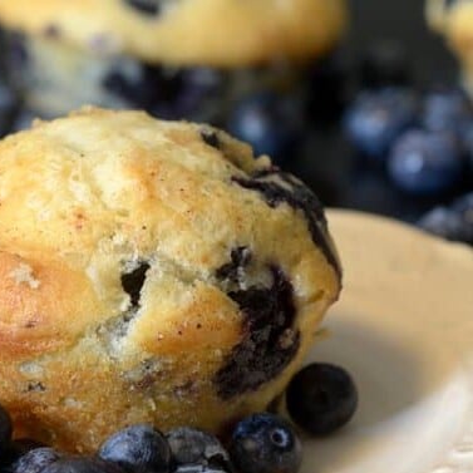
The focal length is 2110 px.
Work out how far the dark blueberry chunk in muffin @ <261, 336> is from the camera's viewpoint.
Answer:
around 31.0 centimetres
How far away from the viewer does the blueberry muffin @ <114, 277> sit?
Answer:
around 30.4 centimetres
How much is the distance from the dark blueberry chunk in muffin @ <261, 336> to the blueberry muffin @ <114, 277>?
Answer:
around 2.4 centimetres
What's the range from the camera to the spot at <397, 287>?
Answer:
around 36.1 centimetres
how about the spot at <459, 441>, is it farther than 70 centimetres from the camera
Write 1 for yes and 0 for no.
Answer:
0
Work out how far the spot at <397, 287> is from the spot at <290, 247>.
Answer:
around 5.3 centimetres
